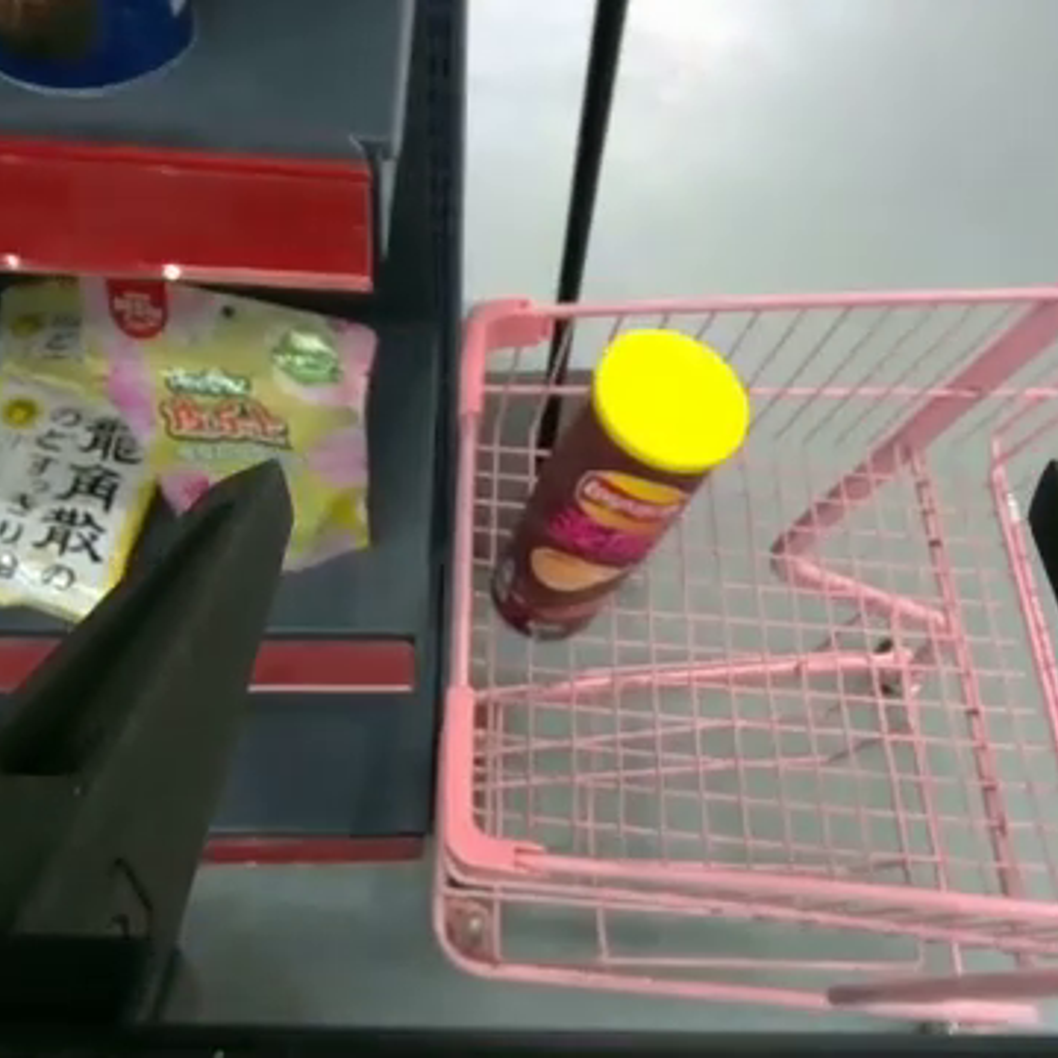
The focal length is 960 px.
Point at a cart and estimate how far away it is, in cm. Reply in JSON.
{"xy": [792, 809], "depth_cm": 112.7}
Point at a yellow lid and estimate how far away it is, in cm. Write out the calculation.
Position in the image: (665, 386)
Endpoints: (600, 367), (742, 438)
Apparent size = sqrt((742 - 600)^2 + (438 - 367)^2) = 159 px
Real size ≈ 6.7 cm
Distance = focal length * real size / apparent size = 960 * 6.7 / 159 = 40.5 cm
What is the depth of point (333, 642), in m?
0.65
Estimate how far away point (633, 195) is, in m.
1.64
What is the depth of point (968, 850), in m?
1.14
